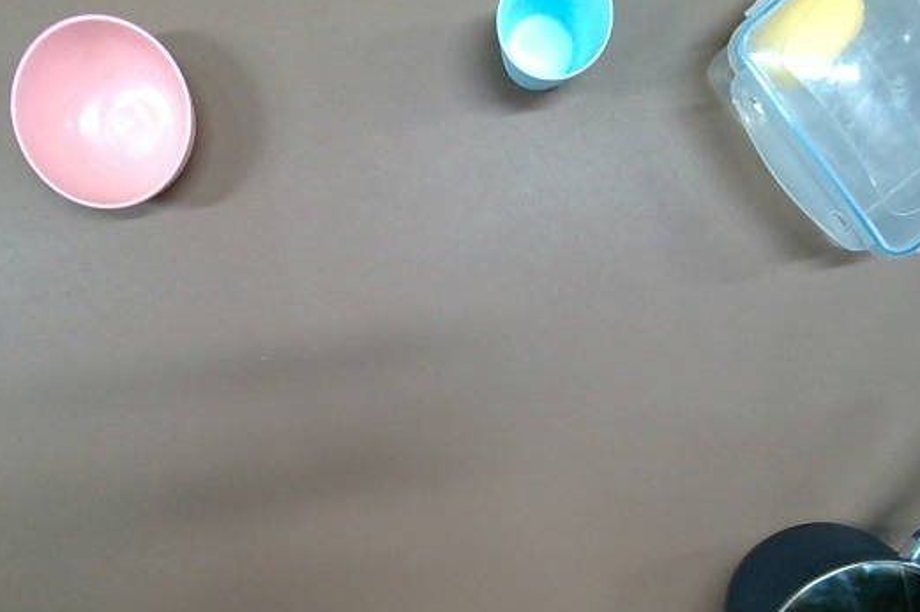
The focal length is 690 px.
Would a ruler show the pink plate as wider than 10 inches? No.
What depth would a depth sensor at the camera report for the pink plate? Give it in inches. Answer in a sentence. The pink plate sits about 21.1 inches away.
